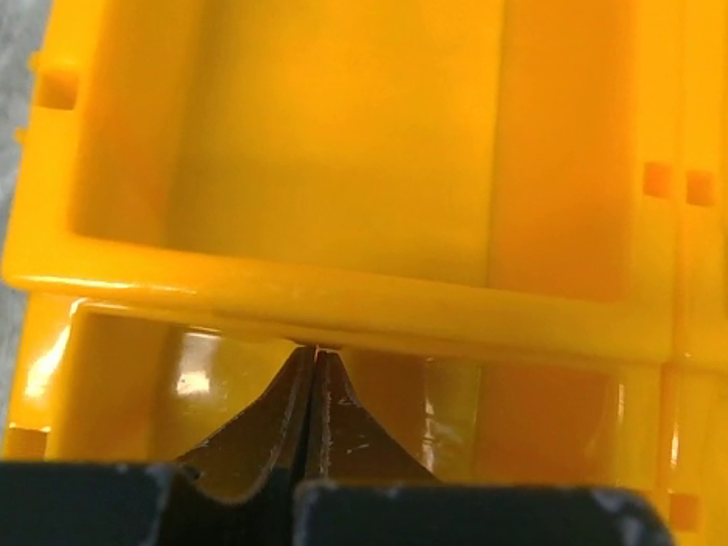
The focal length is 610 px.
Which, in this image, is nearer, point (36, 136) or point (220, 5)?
point (36, 136)

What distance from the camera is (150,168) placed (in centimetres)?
15.0

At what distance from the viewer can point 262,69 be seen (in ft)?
0.62

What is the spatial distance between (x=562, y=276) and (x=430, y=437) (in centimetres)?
6.9

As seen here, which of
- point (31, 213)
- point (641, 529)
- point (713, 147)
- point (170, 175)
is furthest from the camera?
point (170, 175)

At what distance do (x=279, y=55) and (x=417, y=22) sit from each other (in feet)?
0.15

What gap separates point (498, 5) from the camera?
0.20m

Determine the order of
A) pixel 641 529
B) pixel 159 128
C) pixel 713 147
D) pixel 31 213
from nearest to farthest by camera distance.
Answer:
pixel 641 529 < pixel 31 213 < pixel 713 147 < pixel 159 128

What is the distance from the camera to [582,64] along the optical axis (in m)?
0.14

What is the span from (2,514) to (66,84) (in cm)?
9.1

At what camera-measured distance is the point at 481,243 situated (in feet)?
0.63

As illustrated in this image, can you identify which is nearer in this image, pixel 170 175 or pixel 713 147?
pixel 713 147

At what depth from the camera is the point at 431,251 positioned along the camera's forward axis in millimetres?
190

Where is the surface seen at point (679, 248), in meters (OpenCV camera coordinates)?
(0.059, -0.005, 0.116)

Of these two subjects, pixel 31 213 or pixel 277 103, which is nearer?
pixel 31 213

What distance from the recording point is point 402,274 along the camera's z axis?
188 mm

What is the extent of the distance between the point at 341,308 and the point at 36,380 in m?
0.06

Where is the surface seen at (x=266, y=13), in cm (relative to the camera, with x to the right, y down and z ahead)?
(-3.1, -8.2, 19.3)

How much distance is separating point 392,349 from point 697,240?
0.06m

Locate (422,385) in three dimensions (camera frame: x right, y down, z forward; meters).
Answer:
(0.018, 0.034, 0.184)

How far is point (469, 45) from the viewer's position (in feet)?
0.66

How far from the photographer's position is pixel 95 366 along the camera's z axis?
11.7cm

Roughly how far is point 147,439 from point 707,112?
0.518 ft
